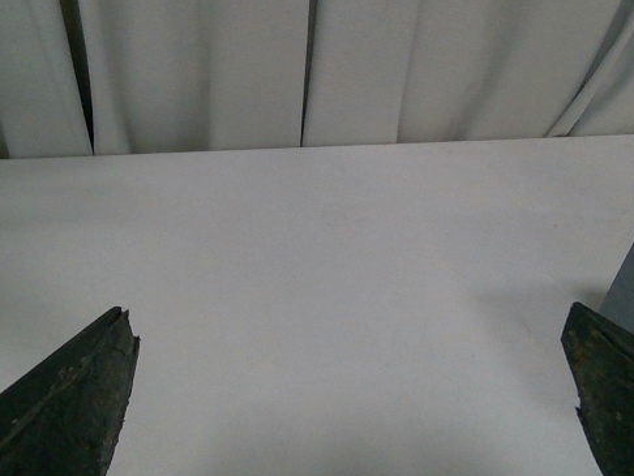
How far off is point (373,359) from whoever took this picture?
A) 99 cm B) 58 cm C) 34 cm D) 169 cm
C

What's the distance from my viewpoint to point (120,24)?
A) 208 cm B) 45 cm C) 97 cm D) 21 cm
B

Tell me the distance from the viewpoint to point (371,397).
A) 31 cm B) 21 cm C) 47 cm
A

Point (493,91) vs point (315,239): is the first one farther from the camera?
A) Yes B) No
A

